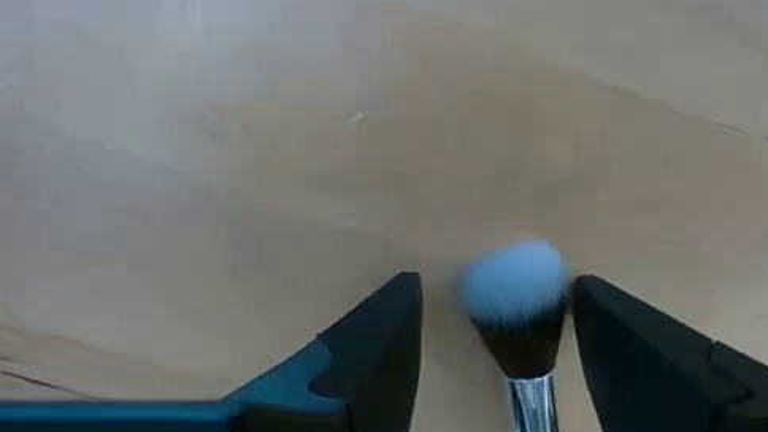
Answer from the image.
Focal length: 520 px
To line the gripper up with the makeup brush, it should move 1 millimeter to the right and 5 millimeters up.
